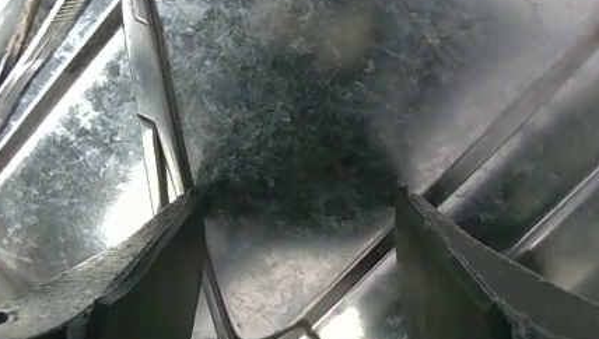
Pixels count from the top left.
[INFO] camera range to the surface at <217, 254> (inches): 7
[INFO] the surface at <305, 136> depth from viewpoint (inches): 6
[INFO] Distance (the surface at <455, 25>, the surface at <18, 243>) (inches): 5
[INFO] front-most of the surface at <417, 203>, the surface at <247, 167>: surface at <417, 203>
[INFO] the surface at <388, 241> depth value (inches): 7
[INFO] Distance (the surface at <247, 167>, the surface at <217, 254>) (inches): 1
